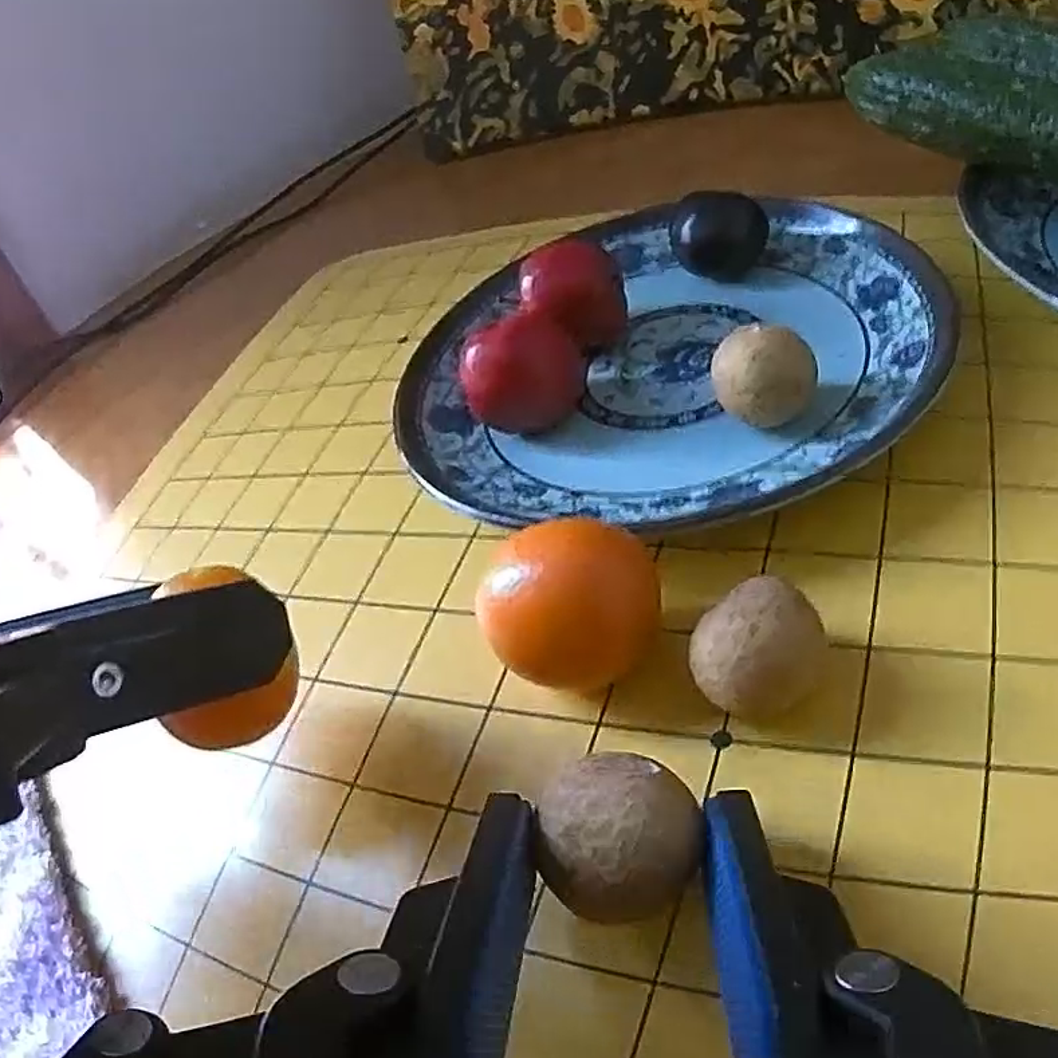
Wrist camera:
Suppose both were swapped for identical balls at the same spots. Which ball would appear tinier, the small brown fruit at (617, 814) or the dark glossy round fruit at (722, 232)? The dark glossy round fruit
Sorting objects by depth in ascending order, with depth measured from the camera, which comes last, the small brown fruit at (617, 814) or the dark glossy round fruit at (722, 232)? The dark glossy round fruit
In pixel coordinates with the origin at the top-left and y increasing downward, which has the larger y value: the small brown fruit at (617, 814) or the dark glossy round fruit at (722, 232)? The small brown fruit
